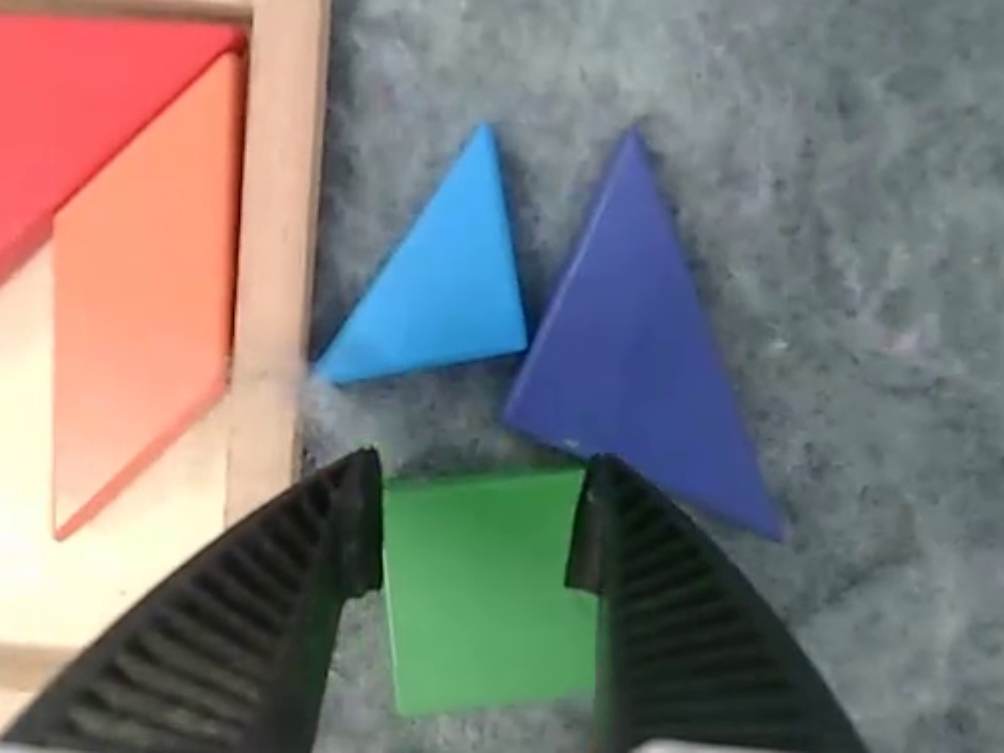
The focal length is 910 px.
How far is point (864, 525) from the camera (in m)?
0.145
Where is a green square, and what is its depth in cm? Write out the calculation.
Pixel: (487, 591)
Edge pixels: (480, 475), (498, 704)
Span in the image = √((498 - 480)² + (704 - 475)²) = 230 px
Physical span ≈ 3.5 cm
Distance from the camera = focal length · physical span / span in the image = 910 · 3.5 / 230 = 13.8 cm
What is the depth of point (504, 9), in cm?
13.7
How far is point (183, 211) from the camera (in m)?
0.130
